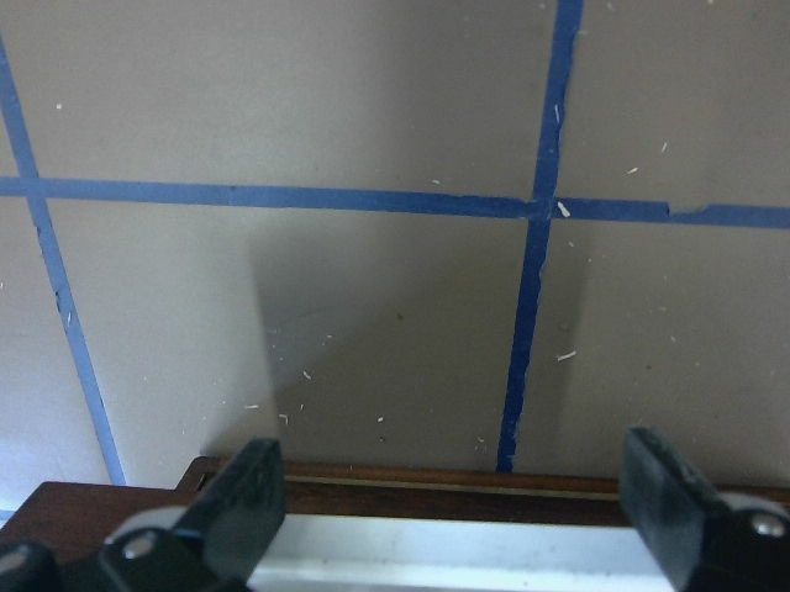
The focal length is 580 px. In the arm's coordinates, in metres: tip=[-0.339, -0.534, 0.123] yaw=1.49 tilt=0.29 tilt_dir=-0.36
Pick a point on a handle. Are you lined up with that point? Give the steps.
Handle: at (433, 548)
Going straight down, the gripper lands at: (456, 252)
Error right in the image ≈ -0.002 m
Error up in the image ≈ -0.023 m
Image right, in the arm's axes = (cos(yaw), sin(yaw)) = (cos(1.49), sin(1.49)) = (0.081, 0.997)
Image up, in the arm's axes = (-sin(yaw), cos(yaw)) = (-0.997, 0.081)
Move = error right × image right + error up × image up = -0.002 × (0.081, 0.997) + (-0.023) × (-0.997, 0.081) = (0.023, -0.004) m
Target = tip + move = (-0.339, -0.534) + (0.023, -0.004) = (-0.316, -0.538) m
Distance to move = √(0.023² + (-0.004)²) = 0.023 m
Lined up (within 0.02 m)? 0.023 ≥ 0.02, so no
